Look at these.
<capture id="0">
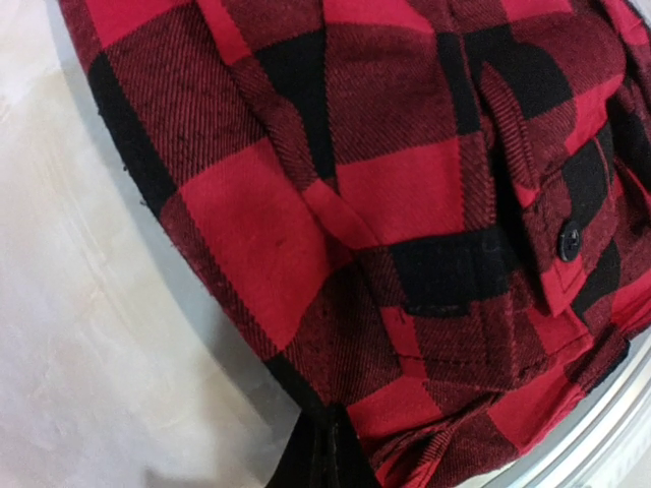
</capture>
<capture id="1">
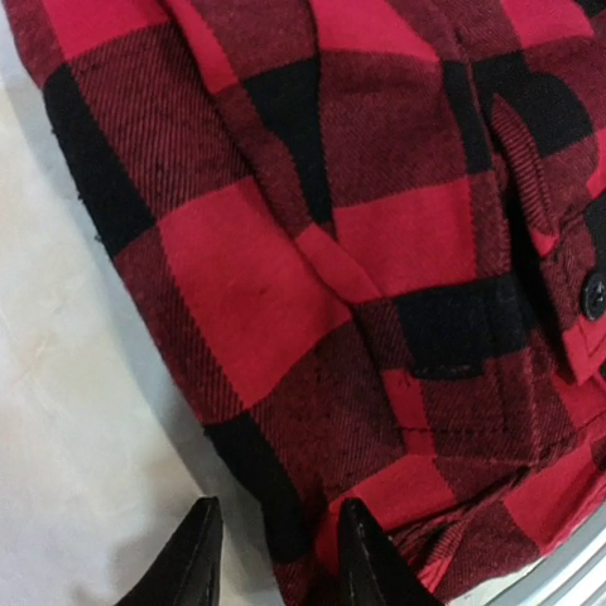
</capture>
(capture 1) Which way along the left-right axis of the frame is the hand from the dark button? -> left
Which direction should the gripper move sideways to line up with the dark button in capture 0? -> right
